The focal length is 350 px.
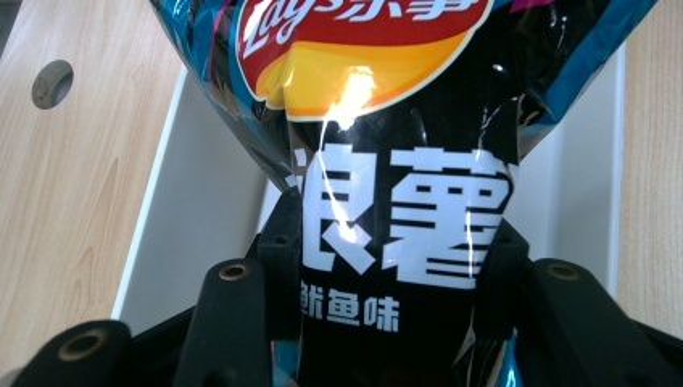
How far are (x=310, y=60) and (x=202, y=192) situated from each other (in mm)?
135

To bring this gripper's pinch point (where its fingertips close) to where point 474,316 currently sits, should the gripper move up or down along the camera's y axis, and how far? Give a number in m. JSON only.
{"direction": "down", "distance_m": 0.020}

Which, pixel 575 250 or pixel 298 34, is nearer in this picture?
pixel 298 34

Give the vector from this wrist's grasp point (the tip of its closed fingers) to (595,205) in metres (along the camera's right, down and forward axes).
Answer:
(0.110, -0.001, 0.051)

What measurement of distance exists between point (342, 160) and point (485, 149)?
0.028 meters

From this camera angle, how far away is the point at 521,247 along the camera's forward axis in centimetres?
7.3

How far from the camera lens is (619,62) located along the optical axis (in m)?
0.167

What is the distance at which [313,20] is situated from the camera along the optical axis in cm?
7.3

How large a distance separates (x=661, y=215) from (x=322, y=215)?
19.1cm

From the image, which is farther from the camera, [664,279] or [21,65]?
[21,65]

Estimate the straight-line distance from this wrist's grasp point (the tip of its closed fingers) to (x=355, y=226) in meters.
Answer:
0.041

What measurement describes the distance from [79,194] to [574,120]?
1.150ft

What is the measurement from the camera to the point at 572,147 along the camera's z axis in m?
0.182

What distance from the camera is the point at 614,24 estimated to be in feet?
0.213

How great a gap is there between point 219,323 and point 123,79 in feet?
1.019

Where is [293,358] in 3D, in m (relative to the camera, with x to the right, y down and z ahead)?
(-0.011, 0.039, 0.082)

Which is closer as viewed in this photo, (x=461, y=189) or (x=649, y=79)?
(x=461, y=189)

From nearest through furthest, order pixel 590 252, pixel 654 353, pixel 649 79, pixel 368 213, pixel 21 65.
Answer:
pixel 654 353, pixel 368 213, pixel 590 252, pixel 649 79, pixel 21 65

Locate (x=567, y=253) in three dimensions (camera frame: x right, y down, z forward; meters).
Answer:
(0.114, 0.031, 0.173)

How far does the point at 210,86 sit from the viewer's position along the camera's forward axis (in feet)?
0.297

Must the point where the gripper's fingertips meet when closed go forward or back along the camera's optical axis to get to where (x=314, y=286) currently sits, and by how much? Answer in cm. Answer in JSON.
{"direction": "back", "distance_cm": 3.7}

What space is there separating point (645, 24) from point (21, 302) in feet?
1.516

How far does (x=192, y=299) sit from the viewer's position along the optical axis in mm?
188

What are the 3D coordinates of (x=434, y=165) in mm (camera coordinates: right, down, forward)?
(19, -5, 69)

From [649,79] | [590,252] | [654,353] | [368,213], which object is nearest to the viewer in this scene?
[654,353]

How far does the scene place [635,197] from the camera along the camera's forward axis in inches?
6.95

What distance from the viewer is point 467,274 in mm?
70
